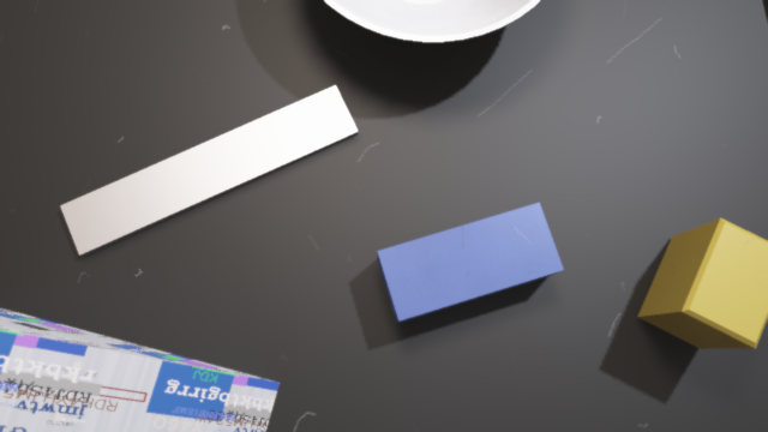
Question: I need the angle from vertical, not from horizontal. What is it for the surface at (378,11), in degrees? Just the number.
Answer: 43

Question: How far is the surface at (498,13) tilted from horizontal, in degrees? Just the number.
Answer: 51

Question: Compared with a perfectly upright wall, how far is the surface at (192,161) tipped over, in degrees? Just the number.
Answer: 90

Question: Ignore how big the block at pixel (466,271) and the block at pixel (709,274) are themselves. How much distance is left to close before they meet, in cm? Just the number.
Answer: 3.9

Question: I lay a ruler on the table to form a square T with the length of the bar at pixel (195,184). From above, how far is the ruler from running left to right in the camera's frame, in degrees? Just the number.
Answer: 60

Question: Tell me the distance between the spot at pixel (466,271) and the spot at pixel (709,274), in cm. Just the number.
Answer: 8.5

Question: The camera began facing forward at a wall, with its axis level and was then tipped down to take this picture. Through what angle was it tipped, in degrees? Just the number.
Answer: 78

